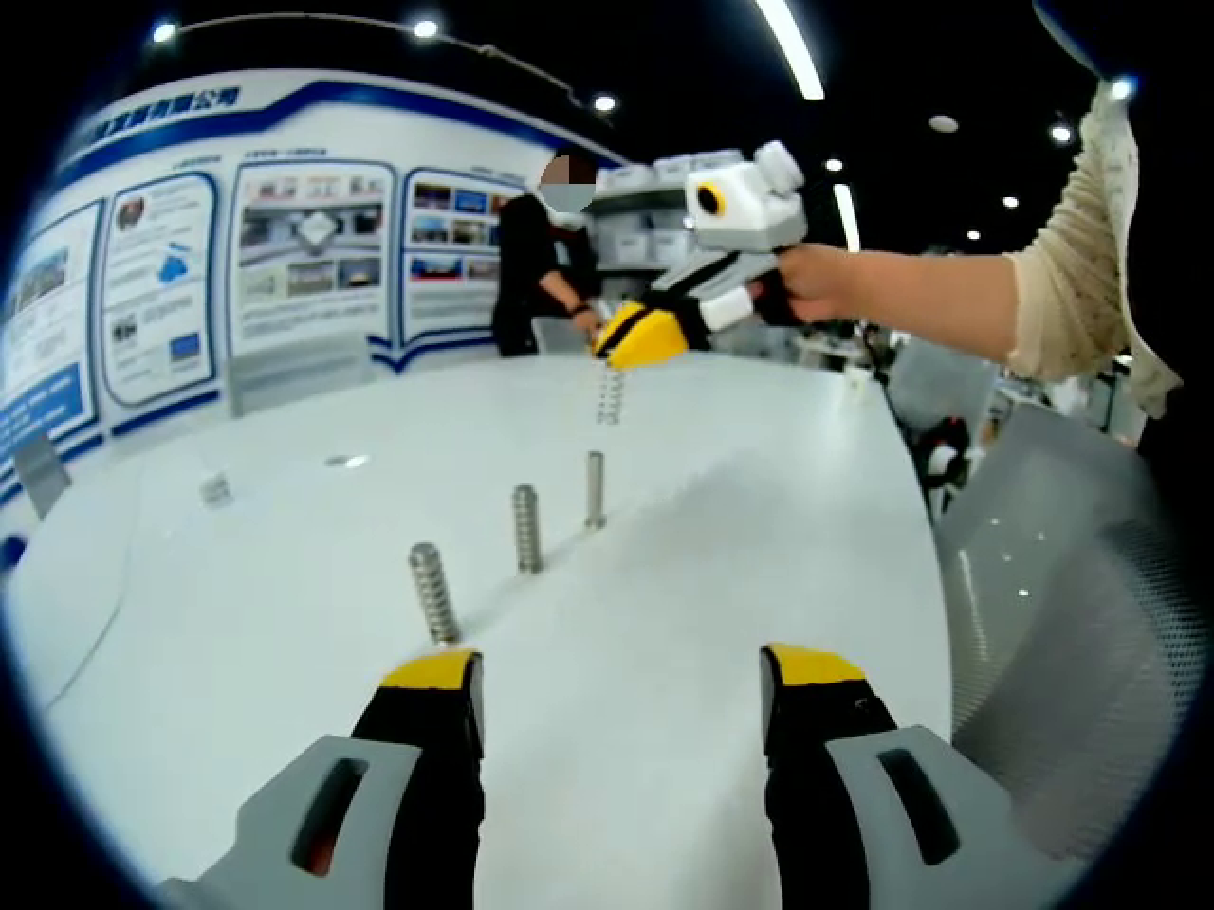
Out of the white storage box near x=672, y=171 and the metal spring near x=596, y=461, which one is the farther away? The white storage box.
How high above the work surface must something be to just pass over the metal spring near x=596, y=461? About 56mm.
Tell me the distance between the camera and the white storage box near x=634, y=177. About 2248mm.
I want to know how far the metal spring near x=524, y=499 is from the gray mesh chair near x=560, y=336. About 1357mm.
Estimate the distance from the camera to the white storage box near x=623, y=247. About 2563mm.
